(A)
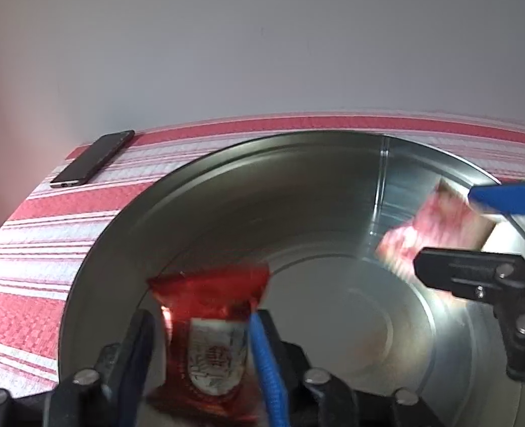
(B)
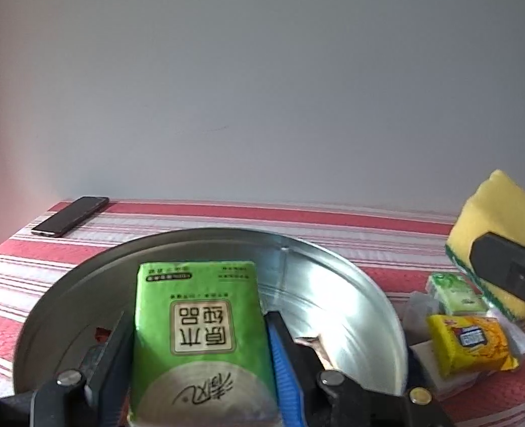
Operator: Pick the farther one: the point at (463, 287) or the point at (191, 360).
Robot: The point at (463, 287)
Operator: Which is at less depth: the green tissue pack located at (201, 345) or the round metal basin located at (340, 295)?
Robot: The green tissue pack
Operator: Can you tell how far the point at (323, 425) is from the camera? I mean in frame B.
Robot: 6.6 cm
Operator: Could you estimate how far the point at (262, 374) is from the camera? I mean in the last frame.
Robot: 9.4 cm
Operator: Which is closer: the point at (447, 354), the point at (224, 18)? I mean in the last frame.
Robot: The point at (447, 354)
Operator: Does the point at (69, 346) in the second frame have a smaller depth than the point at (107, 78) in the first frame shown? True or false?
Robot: True
